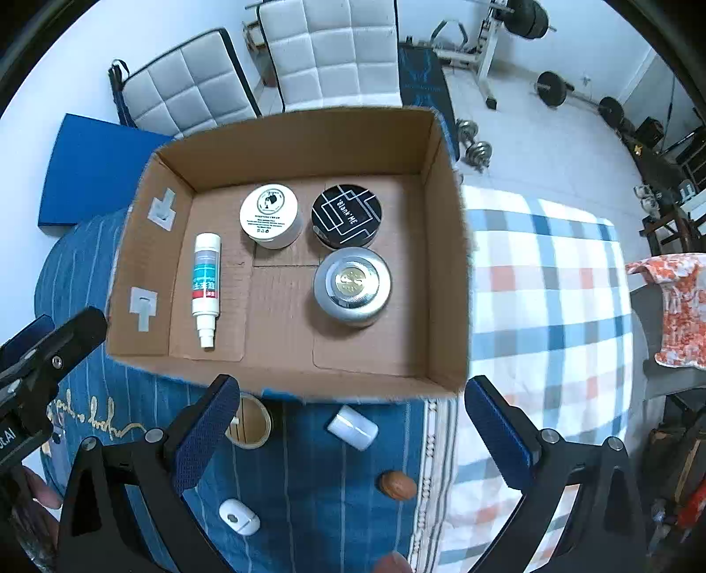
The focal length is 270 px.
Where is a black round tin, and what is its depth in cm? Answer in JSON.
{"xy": [347, 215], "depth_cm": 27.3}
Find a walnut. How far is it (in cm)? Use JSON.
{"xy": [397, 485], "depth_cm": 23.1}
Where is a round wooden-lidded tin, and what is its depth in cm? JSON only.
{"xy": [249, 421], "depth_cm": 25.4}
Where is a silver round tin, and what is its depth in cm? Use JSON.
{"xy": [353, 285], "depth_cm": 23.4}
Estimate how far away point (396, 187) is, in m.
0.306
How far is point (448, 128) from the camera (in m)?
1.018
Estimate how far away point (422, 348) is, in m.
0.273
